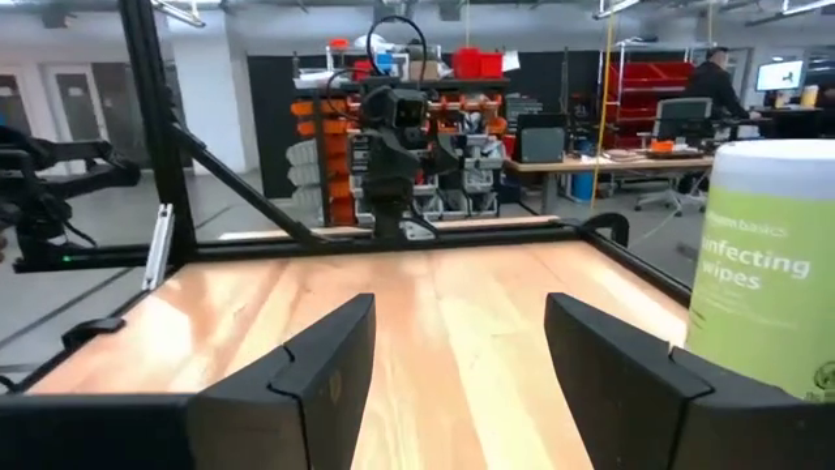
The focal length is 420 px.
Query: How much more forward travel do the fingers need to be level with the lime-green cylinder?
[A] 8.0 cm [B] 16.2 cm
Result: B
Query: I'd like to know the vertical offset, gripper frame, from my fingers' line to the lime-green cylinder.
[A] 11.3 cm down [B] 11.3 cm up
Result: A
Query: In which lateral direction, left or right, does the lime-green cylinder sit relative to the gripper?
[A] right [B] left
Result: A
